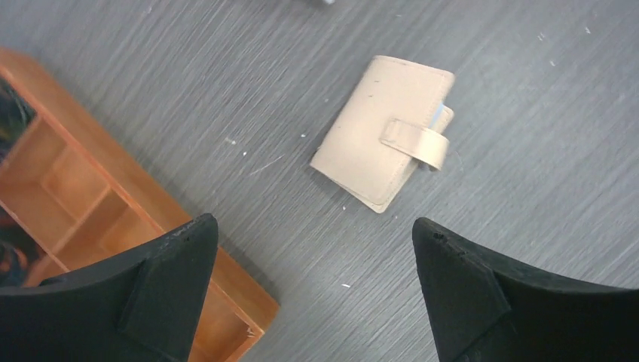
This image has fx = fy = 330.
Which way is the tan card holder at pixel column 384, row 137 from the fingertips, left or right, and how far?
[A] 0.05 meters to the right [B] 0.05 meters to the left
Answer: A
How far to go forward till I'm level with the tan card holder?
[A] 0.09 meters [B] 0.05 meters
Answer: A
